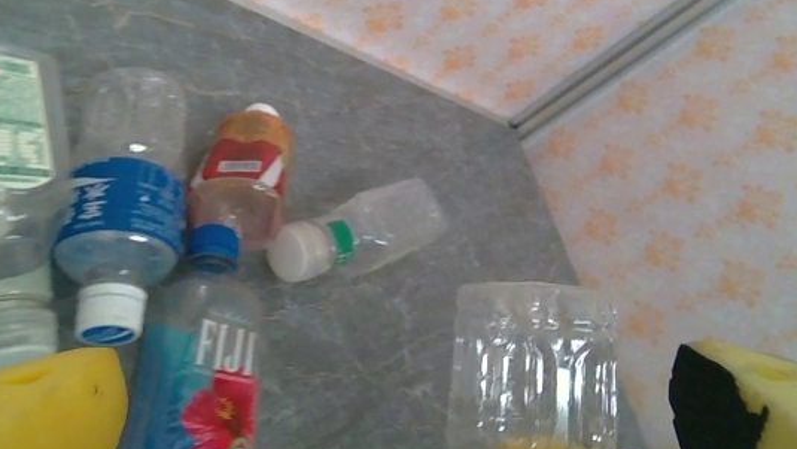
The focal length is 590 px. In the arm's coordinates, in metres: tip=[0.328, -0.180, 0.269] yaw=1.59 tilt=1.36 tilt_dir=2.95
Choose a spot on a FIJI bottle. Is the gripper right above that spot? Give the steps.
FIJI bottle: at (200, 396)
Where the gripper would land: below the image
Error right in the image ≈ 0.060 m
Error up in the image ≈ 0.081 m
Image right, in the arm's axes = (cos(yaw), sin(yaw)) = (cos(1.59), sin(1.59)) = (-0.019, 1.000)
Image up, in the arm's axes = (-sin(yaw), cos(yaw)) = (-1.000, -0.019)
Move = error right × image right + error up × image up = 0.060 × (-0.019, 1.000) + 0.081 × (-1.000, -0.019) = (-0.082, 0.058) m
Target = tip + move = (0.328, -0.180) + (-0.082, 0.058) = (0.246, -0.122) m
Length of the move = √((-0.082)² + 0.058²) = 0.100 m
Lined up (within 0.02 m)? 0.100 ≥ 0.02, so no
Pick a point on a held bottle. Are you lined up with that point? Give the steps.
Held bottle: at (535, 366)
Where the gripper would land: below the image
Error right in the image ≈ 0.114 m
Error up in the image ≈ 0.060 m
Image right, in the arm's axes = (cos(yaw), sin(yaw)) = (cos(1.59), sin(1.59)) = (-0.019, 1.000)
Image up, in the arm's axes = (-sin(yaw), cos(yaw)) = (-1.000, -0.019)
Move = error right × image right + error up × image up = 0.114 × (-0.019, 1.000) + 0.060 × (-1.000, -0.019) = (-0.062, 0.113) m
Target = tip + move = (0.328, -0.180) + (-0.062, 0.113) = (0.266, -0.067) m
Length of the move = √((-0.062)² + 0.113²) = 0.129 m
Lined up (within 0.02 m)? 0.129 ≥ 0.02, so no
